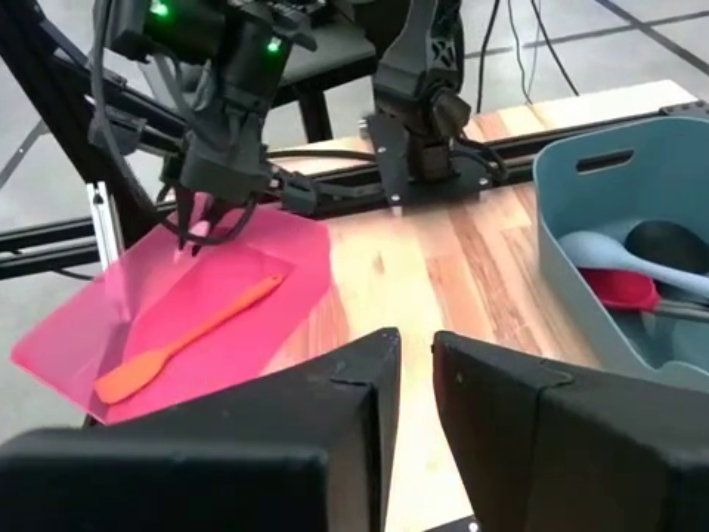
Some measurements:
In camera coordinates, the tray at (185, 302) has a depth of 52.8 cm.
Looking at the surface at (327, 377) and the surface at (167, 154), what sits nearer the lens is the surface at (327, 377).
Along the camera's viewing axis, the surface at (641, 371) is 32.2 cm out.
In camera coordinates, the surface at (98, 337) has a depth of 48.4 cm.
